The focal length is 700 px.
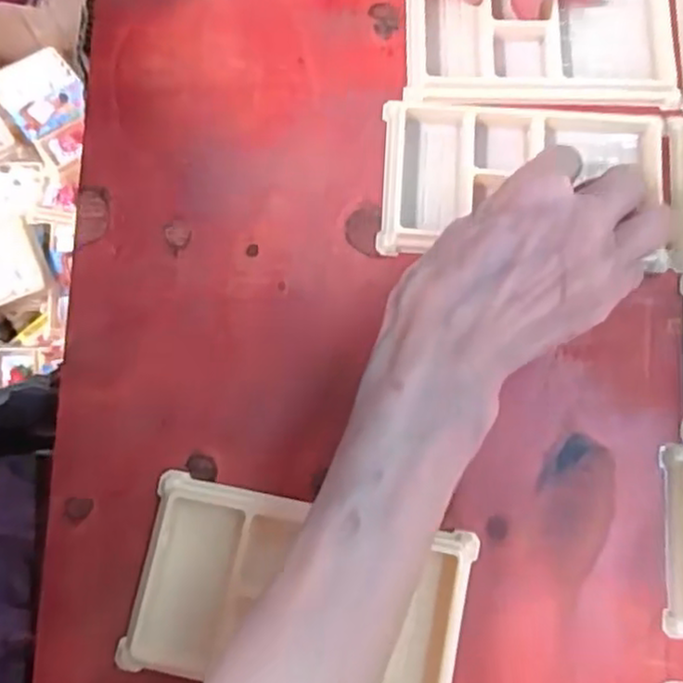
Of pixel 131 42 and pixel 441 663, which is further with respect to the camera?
pixel 131 42

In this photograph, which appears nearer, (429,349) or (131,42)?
(429,349)

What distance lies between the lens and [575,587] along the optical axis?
307mm

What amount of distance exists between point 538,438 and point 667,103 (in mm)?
183

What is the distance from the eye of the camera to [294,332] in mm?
332

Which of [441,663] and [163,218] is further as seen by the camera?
[163,218]

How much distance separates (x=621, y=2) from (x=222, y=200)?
0.233 meters

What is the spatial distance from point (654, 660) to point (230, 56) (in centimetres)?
34.6

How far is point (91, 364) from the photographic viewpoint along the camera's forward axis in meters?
0.327

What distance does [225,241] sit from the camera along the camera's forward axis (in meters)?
0.341

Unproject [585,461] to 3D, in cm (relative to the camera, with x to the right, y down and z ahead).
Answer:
(11.0, 5.4, 31.8)

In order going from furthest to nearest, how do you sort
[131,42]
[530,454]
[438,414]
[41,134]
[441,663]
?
[41,134]
[131,42]
[530,454]
[441,663]
[438,414]

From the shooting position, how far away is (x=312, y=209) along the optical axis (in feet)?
1.132

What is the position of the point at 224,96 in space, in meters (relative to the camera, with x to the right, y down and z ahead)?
(-0.060, -0.125, 0.358)

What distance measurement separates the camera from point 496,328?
25.8 cm

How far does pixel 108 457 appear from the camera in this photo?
314 millimetres

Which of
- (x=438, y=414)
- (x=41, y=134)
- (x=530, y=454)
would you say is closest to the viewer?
(x=438, y=414)

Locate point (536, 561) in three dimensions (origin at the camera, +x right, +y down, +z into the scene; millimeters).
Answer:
(85, 96, 308)

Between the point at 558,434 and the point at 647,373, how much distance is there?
5.3cm

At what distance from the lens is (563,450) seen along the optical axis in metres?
0.318

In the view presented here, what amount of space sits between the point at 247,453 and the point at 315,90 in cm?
18.6

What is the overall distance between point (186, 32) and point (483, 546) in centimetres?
29.4

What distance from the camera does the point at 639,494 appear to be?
1.039 feet
